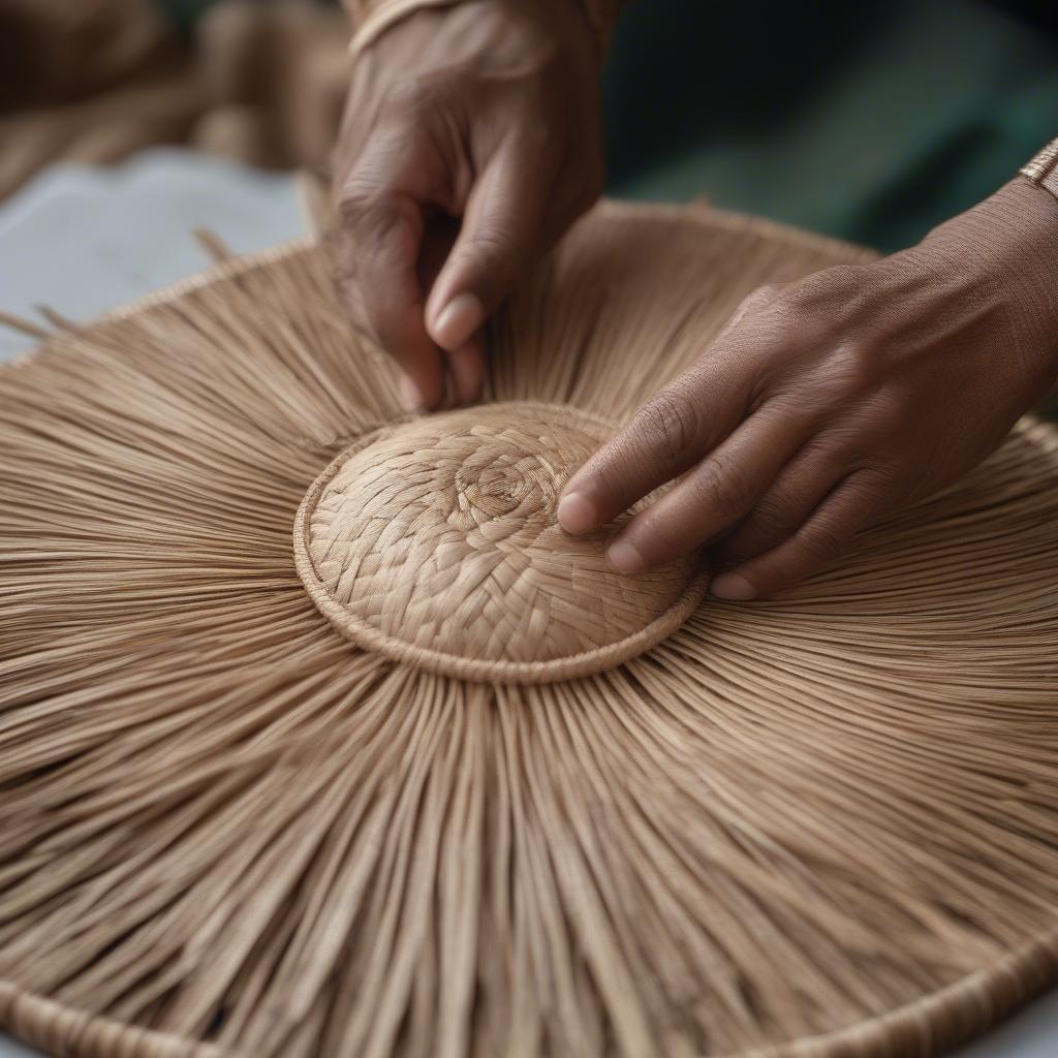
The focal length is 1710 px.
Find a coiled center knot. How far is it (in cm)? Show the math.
Position in the image: (478, 552)
Opposite edges: (307, 497), (688, 612)
Size in the image = √((688 − 307)² + (612 − 497)²) = 398 px
Real size ≈ 10.0 cm
Distance = focal length × real size ÷ size in the image = 1710 × 10.0 ÷ 398 = 43.0 cm
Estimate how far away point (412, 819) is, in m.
0.388
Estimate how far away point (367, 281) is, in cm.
49.9
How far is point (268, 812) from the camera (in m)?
0.390
